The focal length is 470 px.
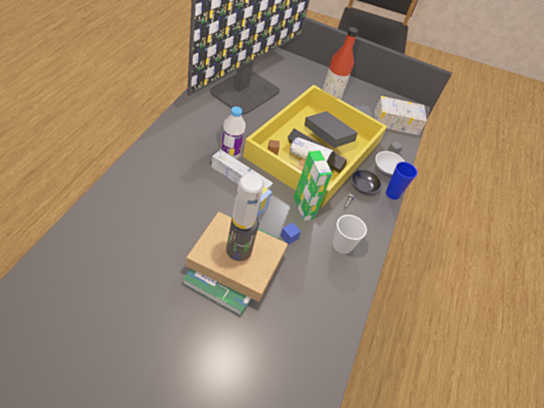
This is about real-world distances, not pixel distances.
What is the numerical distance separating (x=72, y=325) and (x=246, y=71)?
994mm

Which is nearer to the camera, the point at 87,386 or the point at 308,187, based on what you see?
the point at 87,386

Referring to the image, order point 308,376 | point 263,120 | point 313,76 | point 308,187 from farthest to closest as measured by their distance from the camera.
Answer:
1. point 313,76
2. point 263,120
3. point 308,187
4. point 308,376

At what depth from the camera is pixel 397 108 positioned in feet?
5.508

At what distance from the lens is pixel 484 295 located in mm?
2377

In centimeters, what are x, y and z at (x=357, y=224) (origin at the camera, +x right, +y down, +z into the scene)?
(23.6, 5.7, 129.8)

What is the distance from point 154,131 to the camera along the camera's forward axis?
1.486m

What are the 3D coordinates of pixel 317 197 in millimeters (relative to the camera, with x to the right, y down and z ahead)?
(125, -17, 1289)

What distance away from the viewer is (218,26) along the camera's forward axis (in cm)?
133.9

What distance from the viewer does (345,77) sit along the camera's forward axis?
160.9 centimetres

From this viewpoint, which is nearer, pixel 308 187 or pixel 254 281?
pixel 254 281

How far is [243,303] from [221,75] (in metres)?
0.752

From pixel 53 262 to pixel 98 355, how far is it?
271 mm

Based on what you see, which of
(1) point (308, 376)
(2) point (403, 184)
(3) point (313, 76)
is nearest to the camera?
(1) point (308, 376)

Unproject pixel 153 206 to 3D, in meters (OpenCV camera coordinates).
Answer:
(-0.327, 0.008, 1.298)

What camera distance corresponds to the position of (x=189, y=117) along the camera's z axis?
155.6cm

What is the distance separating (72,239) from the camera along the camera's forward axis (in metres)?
1.189

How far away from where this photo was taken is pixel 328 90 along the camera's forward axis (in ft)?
5.427

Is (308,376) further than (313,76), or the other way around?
(313,76)

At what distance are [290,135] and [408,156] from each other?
0.431 metres

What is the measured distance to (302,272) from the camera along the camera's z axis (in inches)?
49.12

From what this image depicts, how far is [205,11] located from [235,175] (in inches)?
17.92

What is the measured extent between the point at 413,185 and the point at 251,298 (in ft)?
6.217
